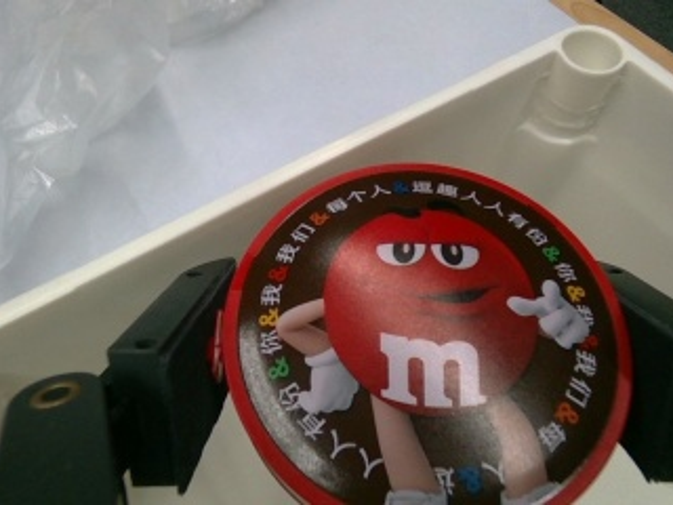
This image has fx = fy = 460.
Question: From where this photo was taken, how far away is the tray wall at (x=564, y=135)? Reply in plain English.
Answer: In this image, the depth of the tray wall at (x=564, y=135) is roughly 13.7 cm.

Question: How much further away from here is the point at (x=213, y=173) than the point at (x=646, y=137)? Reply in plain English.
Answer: The depth offset of the point at (x=213, y=173) relative to the point at (x=646, y=137) is 8.2 cm.

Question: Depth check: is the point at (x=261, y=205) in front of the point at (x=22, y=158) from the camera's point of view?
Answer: yes

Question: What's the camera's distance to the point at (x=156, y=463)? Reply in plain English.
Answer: The point at (x=156, y=463) appears at a camera distance of 6.6 cm.

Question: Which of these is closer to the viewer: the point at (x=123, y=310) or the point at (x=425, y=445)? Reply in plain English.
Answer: Looking at the point at (x=123, y=310) and the point at (x=425, y=445), what sits nearer the lens is the point at (x=425, y=445).

